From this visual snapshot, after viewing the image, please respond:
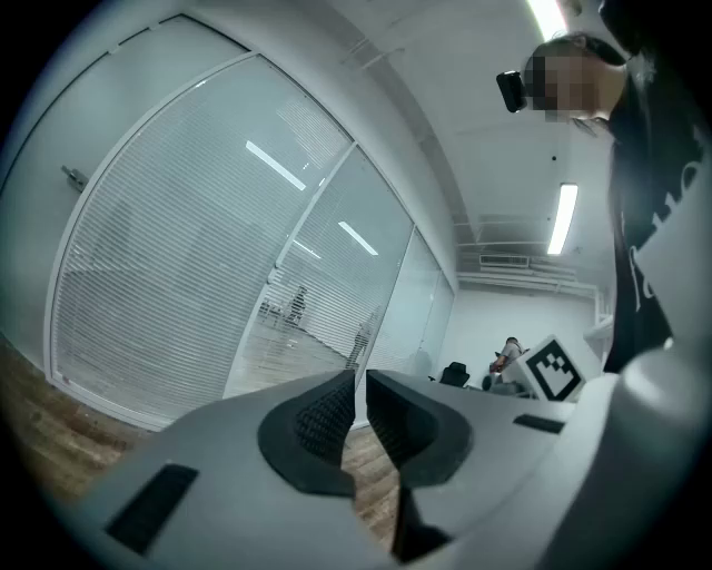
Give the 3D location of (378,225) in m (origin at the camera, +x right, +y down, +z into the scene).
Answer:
(0.225, -0.630, 1.695)

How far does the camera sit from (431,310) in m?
2.761

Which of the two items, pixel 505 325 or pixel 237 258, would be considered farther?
pixel 505 325

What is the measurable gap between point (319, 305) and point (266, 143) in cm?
124.2

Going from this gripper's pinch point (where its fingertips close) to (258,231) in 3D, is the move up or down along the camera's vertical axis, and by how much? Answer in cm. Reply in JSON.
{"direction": "up", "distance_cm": 38.9}

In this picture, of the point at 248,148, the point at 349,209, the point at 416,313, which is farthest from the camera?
the point at 416,313

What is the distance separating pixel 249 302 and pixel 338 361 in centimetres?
91.7

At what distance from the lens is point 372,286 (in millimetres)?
1672

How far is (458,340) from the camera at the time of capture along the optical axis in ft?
11.028

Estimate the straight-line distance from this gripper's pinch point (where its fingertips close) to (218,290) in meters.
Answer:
1.037

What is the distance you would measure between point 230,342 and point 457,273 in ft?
14.148

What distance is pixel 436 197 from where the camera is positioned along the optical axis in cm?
268.5

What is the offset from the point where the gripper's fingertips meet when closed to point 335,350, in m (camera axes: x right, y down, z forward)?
(-0.198, 0.510, 1.287)

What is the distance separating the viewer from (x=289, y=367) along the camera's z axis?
110.5 centimetres

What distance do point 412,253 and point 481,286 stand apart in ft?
8.882

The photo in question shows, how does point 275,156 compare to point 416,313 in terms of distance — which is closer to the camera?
point 275,156

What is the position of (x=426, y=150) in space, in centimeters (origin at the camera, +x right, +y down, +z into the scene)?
(114.6, -223.2, 222.4)

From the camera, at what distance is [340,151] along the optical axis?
1267 mm

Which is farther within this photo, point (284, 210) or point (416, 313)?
point (416, 313)

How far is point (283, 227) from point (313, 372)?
1.117 meters

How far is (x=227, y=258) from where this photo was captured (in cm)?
81.1

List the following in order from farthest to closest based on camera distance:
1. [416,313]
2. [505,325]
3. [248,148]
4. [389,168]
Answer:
[505,325] > [416,313] > [389,168] > [248,148]

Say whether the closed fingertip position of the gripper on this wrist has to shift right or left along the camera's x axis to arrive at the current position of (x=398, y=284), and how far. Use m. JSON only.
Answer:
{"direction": "right", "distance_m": 0.497}

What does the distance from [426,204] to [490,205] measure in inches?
51.49

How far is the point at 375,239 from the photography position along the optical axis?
1665 mm

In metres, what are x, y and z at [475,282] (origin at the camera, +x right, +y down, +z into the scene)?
(2.771, -0.075, 3.465)

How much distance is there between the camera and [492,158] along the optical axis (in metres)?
1.702
